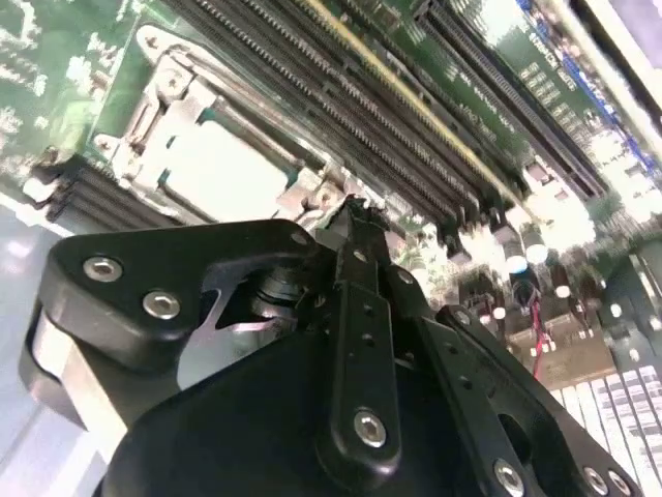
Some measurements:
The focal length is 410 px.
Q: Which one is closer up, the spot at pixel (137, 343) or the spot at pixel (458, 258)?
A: the spot at pixel (137, 343)
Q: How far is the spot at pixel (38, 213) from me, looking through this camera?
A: 18.6 cm
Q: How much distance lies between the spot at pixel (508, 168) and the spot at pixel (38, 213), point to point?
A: 20.2 cm
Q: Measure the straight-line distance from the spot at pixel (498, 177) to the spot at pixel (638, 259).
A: 7.2 cm
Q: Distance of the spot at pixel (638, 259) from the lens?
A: 16.4 cm
